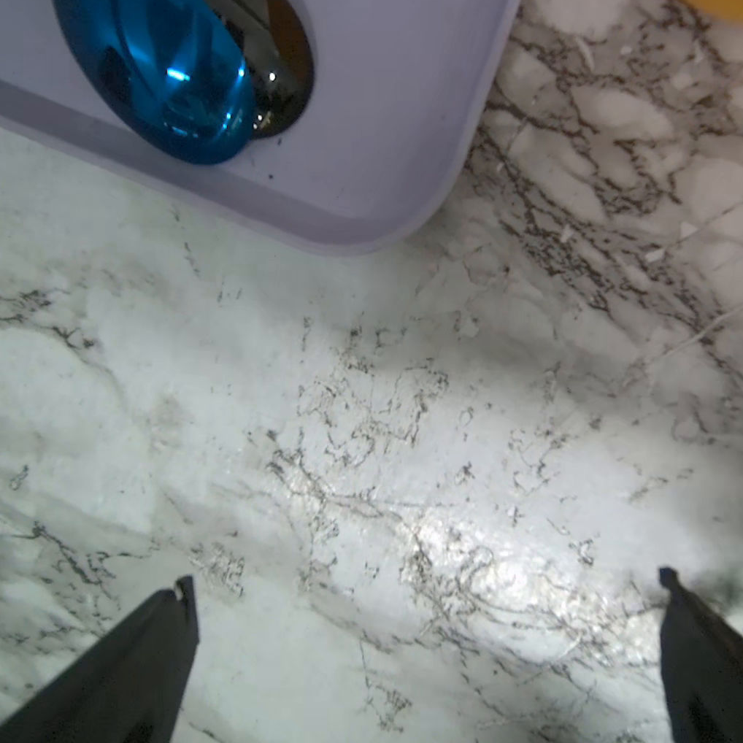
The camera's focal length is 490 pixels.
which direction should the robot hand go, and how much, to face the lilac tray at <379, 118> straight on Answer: That's 0.4 inches left and 3.0 inches up.
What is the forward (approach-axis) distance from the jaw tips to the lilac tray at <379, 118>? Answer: That'd be 3.2 inches.
